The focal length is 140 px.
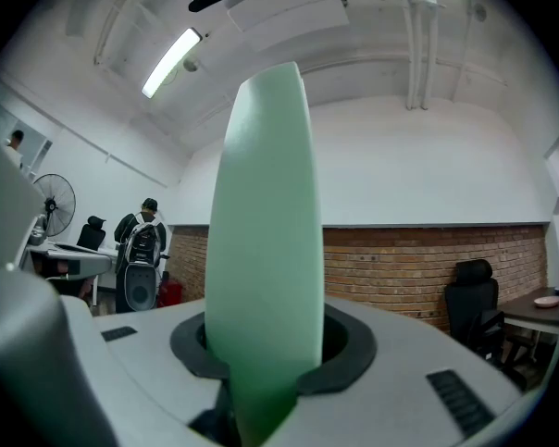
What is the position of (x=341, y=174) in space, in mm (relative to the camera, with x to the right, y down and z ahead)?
(511, -400, 1061)

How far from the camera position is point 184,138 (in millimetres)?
2176

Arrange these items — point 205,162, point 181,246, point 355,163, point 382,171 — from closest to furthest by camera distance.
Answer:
point 382,171 → point 355,163 → point 181,246 → point 205,162

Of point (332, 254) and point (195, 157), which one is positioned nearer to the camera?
point (332, 254)

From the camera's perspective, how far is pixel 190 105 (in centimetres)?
154.7

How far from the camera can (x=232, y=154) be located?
8.0cm

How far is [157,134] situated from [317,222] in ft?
11.375

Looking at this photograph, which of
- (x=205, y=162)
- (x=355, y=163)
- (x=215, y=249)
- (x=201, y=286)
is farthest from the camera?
(x=205, y=162)

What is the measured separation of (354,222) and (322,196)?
0.320 m

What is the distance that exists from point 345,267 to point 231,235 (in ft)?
3.629

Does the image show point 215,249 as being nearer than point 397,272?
Yes

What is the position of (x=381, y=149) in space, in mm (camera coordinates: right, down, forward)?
(882, -634, 972)

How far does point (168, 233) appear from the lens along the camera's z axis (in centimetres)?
214.4

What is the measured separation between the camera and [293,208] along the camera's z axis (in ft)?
0.216

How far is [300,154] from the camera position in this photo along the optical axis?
72 mm

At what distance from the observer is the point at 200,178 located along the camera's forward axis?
2027 millimetres

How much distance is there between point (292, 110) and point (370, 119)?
1691 millimetres

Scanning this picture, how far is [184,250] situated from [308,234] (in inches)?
92.49

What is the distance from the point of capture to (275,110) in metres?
0.084

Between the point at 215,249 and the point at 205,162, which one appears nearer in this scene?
the point at 215,249

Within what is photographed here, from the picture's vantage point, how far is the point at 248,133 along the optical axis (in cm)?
8.2

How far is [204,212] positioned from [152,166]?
5.342 feet

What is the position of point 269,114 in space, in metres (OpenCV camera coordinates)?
(-0.006, -0.077, 0.084)
